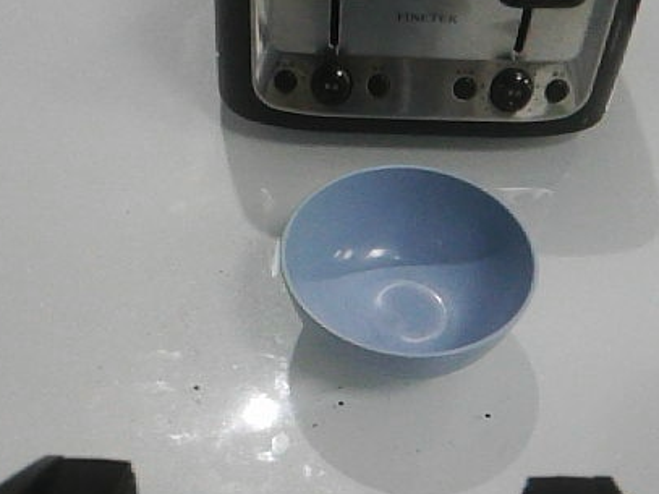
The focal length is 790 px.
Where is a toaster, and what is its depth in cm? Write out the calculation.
Pixel: (441, 59)
Opposite edges: (219, 60), (620, 60)
Size in pixels = 620 - 219 = 401 px
Actual size ≈ 25.5 cm
Depth = focal length * actual size / size in pixels = 790 * 25.5 / 401 = 50.2 cm
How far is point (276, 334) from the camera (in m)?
0.46
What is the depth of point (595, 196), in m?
0.53
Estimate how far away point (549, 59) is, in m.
0.51
